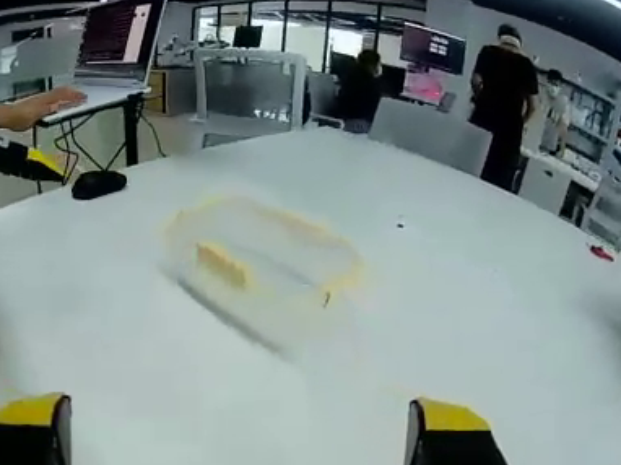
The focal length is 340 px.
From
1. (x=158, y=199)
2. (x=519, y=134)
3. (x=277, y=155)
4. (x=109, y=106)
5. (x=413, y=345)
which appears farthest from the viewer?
(x=519, y=134)

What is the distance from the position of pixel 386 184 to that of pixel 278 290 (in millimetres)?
451

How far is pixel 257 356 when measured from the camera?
0.282 m

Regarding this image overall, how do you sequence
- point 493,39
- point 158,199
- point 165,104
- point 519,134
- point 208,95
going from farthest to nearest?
point 165,104 > point 493,39 > point 519,134 > point 208,95 > point 158,199

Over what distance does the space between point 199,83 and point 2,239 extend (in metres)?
1.097

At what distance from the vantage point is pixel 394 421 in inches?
9.65

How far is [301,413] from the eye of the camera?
0.240 metres

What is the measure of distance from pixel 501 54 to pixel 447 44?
2.473 feet

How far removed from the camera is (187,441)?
198 millimetres

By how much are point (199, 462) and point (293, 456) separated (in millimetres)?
66

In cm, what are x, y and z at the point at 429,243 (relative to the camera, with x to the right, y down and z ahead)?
(19.3, 1.6, 52.6)

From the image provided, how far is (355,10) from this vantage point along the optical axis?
164.52 inches

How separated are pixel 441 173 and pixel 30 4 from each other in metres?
5.804

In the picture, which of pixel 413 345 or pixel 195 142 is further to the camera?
pixel 195 142

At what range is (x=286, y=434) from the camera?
0.221 metres

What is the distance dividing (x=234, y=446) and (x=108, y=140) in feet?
11.143

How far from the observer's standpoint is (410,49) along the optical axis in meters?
2.469

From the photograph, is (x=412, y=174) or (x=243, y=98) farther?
(x=243, y=98)

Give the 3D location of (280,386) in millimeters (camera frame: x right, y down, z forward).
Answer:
(-20, 126, 260)

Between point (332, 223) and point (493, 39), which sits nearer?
point (332, 223)

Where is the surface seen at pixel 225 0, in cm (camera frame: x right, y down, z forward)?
(-118.1, -383.0, 455.9)

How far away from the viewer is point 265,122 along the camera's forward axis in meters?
1.330

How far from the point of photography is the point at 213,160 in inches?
28.14
